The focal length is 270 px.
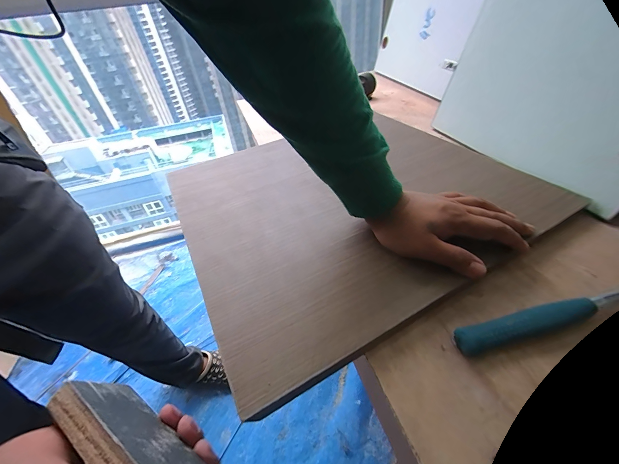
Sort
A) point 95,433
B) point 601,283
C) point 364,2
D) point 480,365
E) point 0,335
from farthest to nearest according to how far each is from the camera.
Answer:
point 364,2, point 0,335, point 601,283, point 480,365, point 95,433

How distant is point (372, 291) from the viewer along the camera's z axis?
27.4 centimetres

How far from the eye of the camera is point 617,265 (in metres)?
0.290

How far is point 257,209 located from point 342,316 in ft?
0.688

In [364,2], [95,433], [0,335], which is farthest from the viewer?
[364,2]

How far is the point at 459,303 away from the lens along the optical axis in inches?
10.66

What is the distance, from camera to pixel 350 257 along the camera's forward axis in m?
0.308

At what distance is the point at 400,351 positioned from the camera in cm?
24.4

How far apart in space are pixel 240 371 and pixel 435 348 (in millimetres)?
172

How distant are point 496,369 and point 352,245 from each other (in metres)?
0.172

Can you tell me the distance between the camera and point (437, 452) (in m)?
0.190

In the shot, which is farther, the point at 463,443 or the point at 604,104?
the point at 604,104

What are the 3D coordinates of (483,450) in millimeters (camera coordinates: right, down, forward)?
(121, 152, 187)

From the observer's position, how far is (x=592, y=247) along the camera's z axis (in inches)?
12.39

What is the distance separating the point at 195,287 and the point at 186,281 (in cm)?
5.4

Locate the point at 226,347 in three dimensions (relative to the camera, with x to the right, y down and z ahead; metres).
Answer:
(-0.074, 0.103, 0.239)

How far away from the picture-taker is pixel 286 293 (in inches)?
10.88

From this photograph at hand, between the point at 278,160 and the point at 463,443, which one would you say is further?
the point at 278,160

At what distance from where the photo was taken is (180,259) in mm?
1213

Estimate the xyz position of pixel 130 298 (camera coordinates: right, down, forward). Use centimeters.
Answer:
(-36.2, 13.4, 54.5)

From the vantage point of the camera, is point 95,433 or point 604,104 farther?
point 604,104

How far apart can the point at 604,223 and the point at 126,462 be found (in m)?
0.531

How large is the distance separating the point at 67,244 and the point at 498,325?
0.569 m
